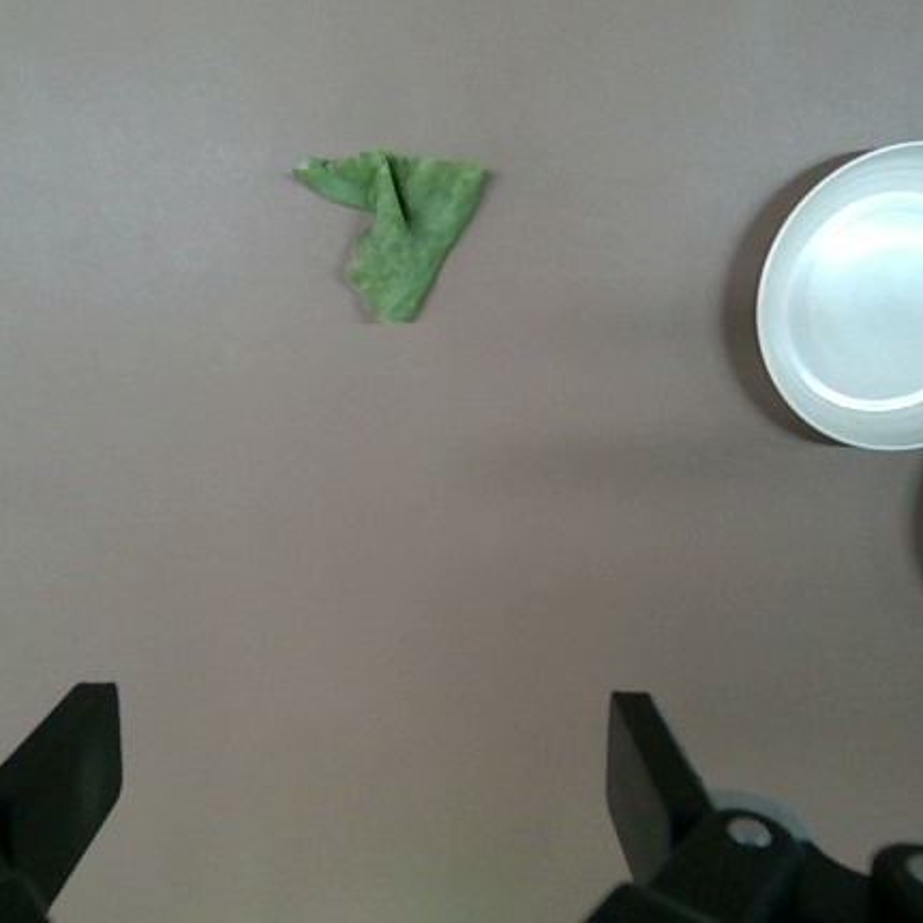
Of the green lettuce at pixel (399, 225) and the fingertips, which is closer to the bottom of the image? the fingertips
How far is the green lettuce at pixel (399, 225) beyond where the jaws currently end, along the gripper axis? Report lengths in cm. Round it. 37 centimeters
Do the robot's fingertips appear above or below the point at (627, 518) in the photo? below
